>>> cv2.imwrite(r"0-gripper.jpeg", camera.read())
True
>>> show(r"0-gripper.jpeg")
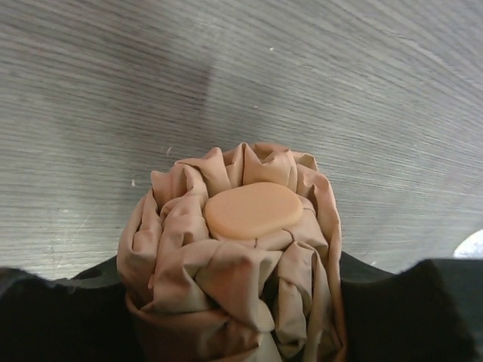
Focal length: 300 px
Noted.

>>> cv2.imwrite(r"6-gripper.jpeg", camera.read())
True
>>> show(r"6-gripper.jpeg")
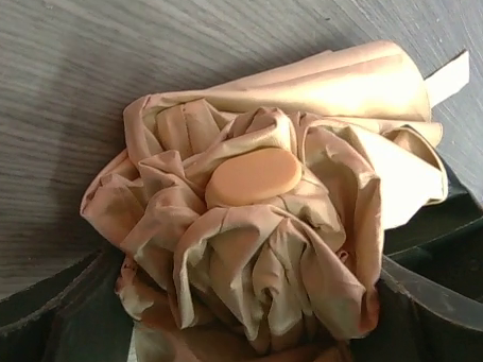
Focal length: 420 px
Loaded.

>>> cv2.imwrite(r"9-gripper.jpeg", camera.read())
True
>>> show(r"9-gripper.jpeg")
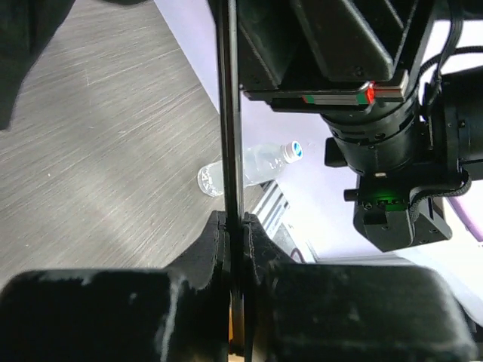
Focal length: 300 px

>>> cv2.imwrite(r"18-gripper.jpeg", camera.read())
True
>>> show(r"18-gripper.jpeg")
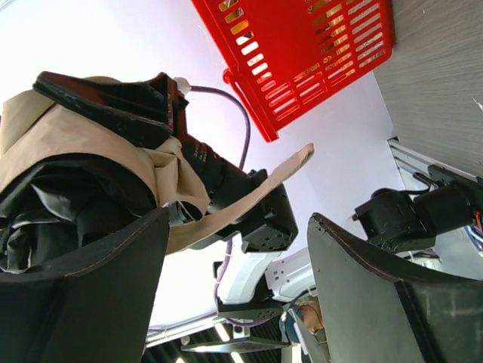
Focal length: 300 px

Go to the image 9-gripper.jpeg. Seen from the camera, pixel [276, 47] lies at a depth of 5 in.
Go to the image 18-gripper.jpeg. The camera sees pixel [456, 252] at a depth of 23 in.
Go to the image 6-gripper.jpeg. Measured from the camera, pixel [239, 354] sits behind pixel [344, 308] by 1 in.
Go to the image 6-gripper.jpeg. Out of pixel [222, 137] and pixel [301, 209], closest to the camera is pixel [301, 209].
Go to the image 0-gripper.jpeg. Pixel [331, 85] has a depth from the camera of 6 in.
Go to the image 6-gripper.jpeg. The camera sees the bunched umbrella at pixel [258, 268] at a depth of 4 in.
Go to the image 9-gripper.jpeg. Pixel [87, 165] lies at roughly 17 in from the camera.
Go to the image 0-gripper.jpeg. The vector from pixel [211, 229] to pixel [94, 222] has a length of 4 in.
